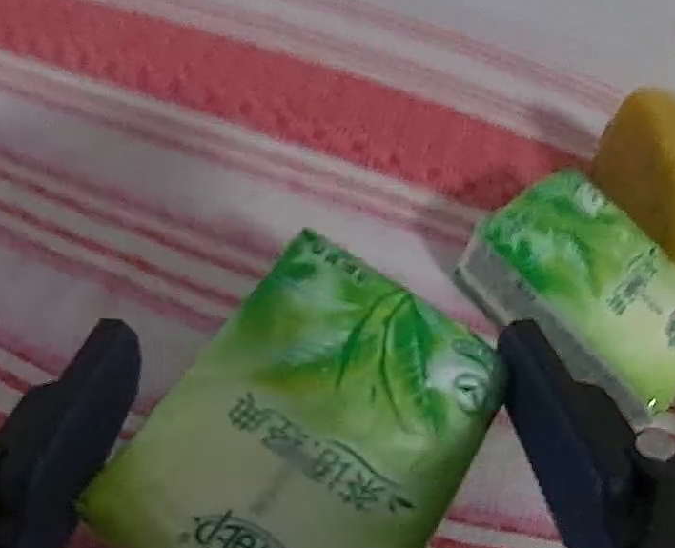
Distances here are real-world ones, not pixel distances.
Between the spot at pixel (295, 139) and the spot at pixel (342, 408), the distance is 10.9 cm.
Comparing the spot at pixel (365, 536) and the spot at pixel (649, 105), the more distant object is the spot at pixel (649, 105).
Of the spot at pixel (234, 198) and the spot at pixel (423, 517), nearest the camera position is the spot at pixel (423, 517).
The camera is separated from the spot at pixel (484, 518) by 12.4 cm.
Relative to the camera, the spot at pixel (295, 139) sits at a depth of 18.3 cm.
The segment joining the spot at pixel (365, 536) and the spot at pixel (234, 198) has a length of 10.6 cm.
Measured point to point, the spot at pixel (423, 517) and the spot at pixel (484, 518) are 4.3 cm apart.
